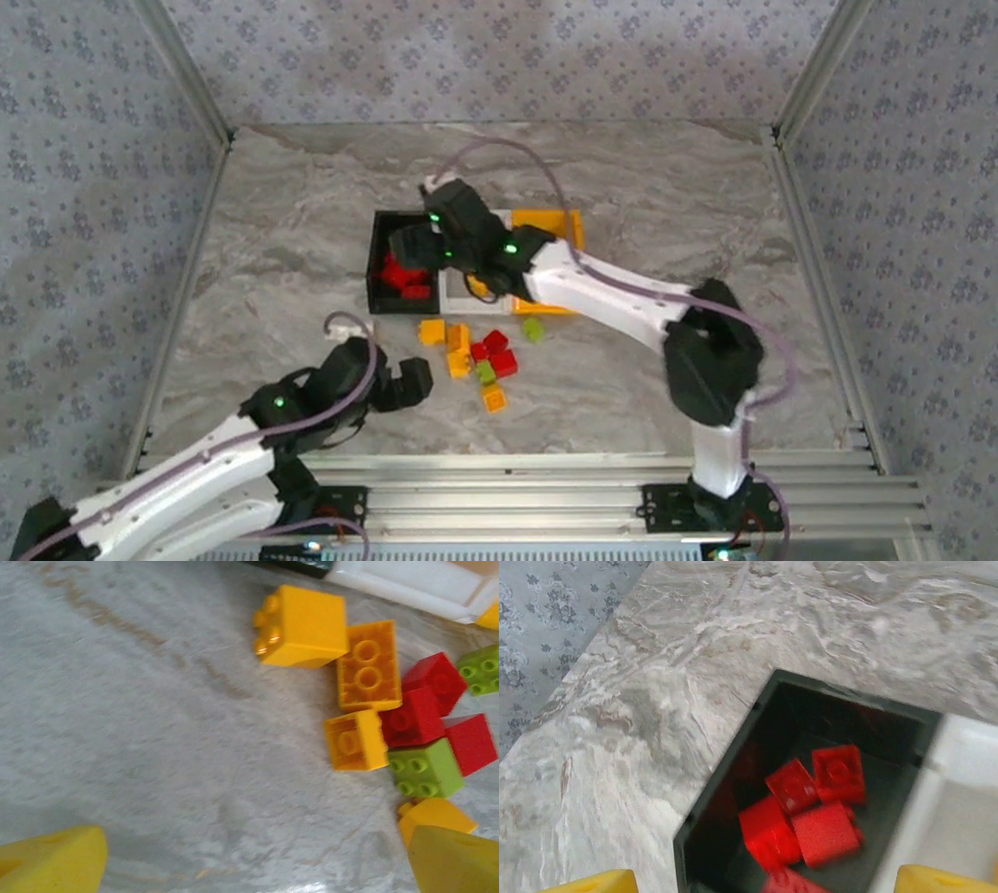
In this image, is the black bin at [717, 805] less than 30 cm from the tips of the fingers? yes
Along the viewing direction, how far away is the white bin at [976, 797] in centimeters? 25
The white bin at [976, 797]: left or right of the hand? right
